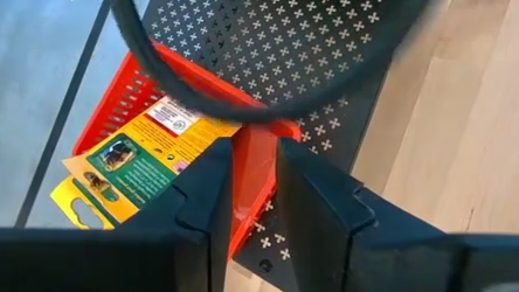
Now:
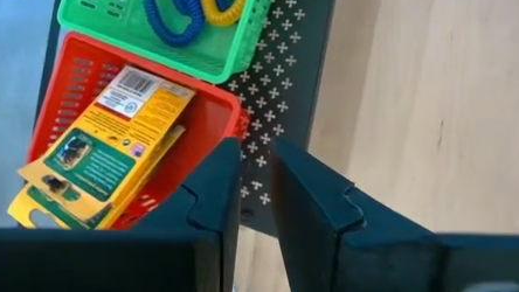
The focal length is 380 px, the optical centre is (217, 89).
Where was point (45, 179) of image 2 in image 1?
[86, 174]
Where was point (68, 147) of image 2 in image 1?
[112, 150]
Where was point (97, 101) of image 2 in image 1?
[147, 112]
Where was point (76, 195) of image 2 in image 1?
[115, 197]
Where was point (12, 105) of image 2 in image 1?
[38, 100]
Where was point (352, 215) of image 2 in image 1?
on the gripper
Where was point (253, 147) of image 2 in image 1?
hidden
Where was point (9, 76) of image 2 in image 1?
[43, 72]
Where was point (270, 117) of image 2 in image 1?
hidden
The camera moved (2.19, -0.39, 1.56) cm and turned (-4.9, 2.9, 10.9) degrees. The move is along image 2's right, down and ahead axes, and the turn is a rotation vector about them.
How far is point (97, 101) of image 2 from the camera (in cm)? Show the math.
Same point in image 1: (147, 112)
Lens distortion: small
Without the rotation = (147, 112) rotated by (4.9, -2.9, -10.9) degrees = (130, 94)
Disparity in x = 130 - 97 = 33 px
Pixels from centre = 130 - 217 = -87 px
Depth = (focal length * move right - pixels from centre * move ahead) / disparity = (380 * 2.19 - (-87) * 1.56) / 33 = (832.2 - (-135.72)) / 33 = 967.92 / 33 = 29.3 cm
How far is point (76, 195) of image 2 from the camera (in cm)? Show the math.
Same point in image 1: (115, 197)
Lens distortion: small
Without the rotation = (115, 197) rotated by (4.9, -2.9, -10.9) degrees = (116, 183)
Disparity in x = 116 - 76 = 40 px
Pixels from centre = 116 - 217 = -101 px
Depth = (focal length * move right - pixels from centre * move ahead) / disparity = (380 * 2.19 - (-101) * 1.56) / 40 = (832.2 - (-157.56)) / 40 = 989.76 / 40 = 24.7 cm
